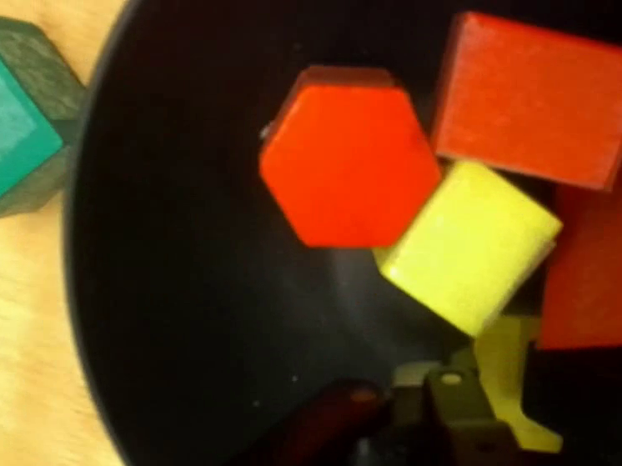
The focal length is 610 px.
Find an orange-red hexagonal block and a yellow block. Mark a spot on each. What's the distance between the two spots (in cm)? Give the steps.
Orange-red hexagonal block: at (356, 170), depth ≈ 12.8 cm
Yellow block: at (472, 246), depth ≈ 13.7 cm
Difference across the image ≈ 3.0 cm
Depth difference = 13.7 - 12.8 = 0.9 cm
Total distance = √(difference across the image² + depth difference²) = √(3.0² + 0.9²) = 3.1 cm
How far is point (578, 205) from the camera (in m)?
0.147
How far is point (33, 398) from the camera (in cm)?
20.6
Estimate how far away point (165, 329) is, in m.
0.140
